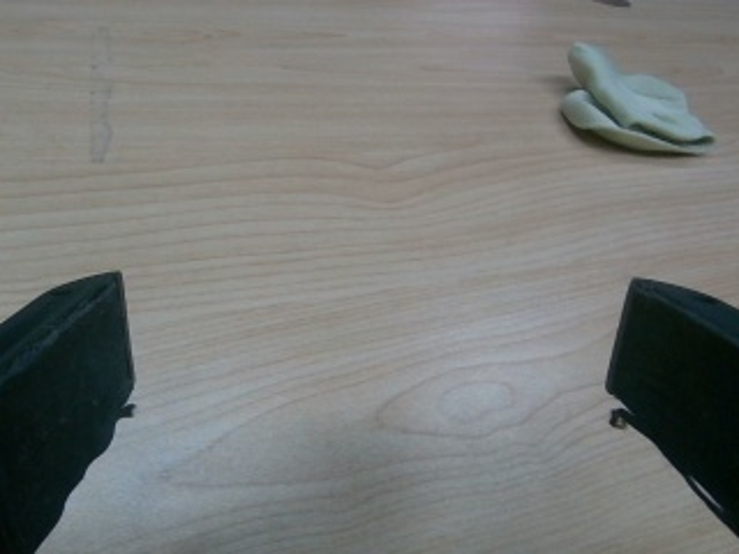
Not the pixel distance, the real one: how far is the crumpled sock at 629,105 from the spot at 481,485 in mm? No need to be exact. 245
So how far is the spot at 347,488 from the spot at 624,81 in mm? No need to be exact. 306
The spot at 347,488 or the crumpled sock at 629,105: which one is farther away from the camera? crumpled sock at 629,105
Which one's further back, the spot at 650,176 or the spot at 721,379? spot at 650,176
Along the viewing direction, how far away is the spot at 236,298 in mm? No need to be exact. 162
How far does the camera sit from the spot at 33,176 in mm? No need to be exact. 187
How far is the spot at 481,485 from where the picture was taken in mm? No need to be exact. 133
